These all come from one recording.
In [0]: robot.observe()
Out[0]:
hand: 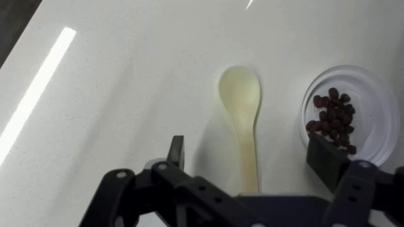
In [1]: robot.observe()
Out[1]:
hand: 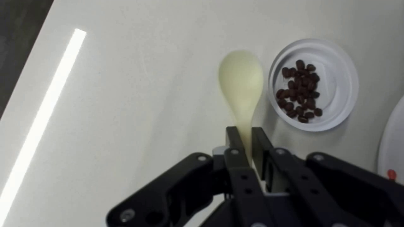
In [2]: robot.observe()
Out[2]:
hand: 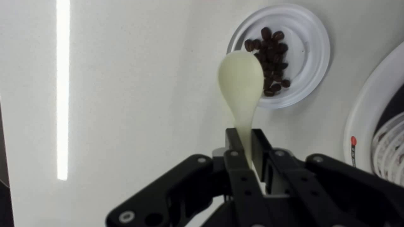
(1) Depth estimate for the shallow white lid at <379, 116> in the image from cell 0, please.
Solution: Close to 213 mm.
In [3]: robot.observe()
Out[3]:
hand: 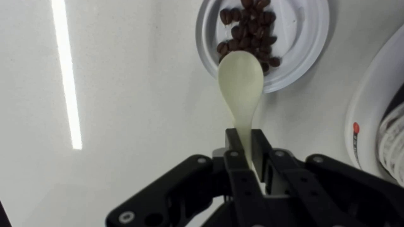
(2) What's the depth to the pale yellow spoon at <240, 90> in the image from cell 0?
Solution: That's 199 mm.
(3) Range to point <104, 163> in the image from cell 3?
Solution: The camera is 269 mm from point <104, 163> in the image from cell 3.
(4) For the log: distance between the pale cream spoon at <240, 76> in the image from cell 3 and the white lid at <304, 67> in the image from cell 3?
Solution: roughly 59 mm
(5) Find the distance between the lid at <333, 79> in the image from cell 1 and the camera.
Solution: It's about 245 mm away.
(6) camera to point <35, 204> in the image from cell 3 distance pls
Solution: 317 mm or so.
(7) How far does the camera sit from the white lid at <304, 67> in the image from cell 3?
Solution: The depth is 194 mm.
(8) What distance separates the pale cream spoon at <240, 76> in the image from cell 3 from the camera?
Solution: Depth: 179 mm.
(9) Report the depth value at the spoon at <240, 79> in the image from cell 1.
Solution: About 183 mm from the camera.
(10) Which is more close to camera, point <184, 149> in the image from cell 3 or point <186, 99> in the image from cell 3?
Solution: Point <186, 99> in the image from cell 3 is closest.
